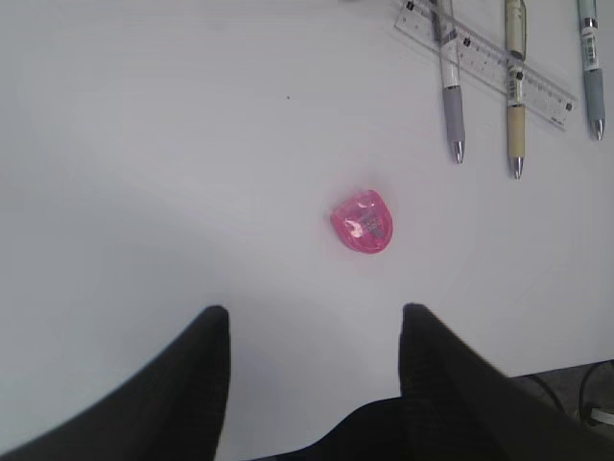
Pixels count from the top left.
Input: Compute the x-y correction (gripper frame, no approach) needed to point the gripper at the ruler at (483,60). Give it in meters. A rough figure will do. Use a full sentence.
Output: To line the gripper up with the ruler at (483,60) in its own frame, it should move 0.13 m to the right and 0.05 m up.
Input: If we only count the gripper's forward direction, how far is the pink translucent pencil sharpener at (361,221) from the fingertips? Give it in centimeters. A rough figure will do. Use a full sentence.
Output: The approach depth from the fingertips to the pink translucent pencil sharpener at (361,221) is about 19 cm.
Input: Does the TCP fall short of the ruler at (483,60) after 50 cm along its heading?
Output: No
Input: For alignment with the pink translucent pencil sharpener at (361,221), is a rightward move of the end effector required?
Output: Yes
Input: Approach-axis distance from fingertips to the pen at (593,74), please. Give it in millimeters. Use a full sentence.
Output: Along where the gripper points, the separation between its tips and the pen at (593,74) is 292 mm.
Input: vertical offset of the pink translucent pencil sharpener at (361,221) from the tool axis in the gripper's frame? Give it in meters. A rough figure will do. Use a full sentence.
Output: For the arm to point straight at the pink translucent pencil sharpener at (361,221), its up/down shift in gripper coordinates is 0.05 m down.
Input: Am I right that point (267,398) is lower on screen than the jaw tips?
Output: Yes.
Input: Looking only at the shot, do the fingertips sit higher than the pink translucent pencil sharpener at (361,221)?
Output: No.
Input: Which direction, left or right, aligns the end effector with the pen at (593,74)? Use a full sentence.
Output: Relative to the gripper, the pen at (593,74) is on the right.
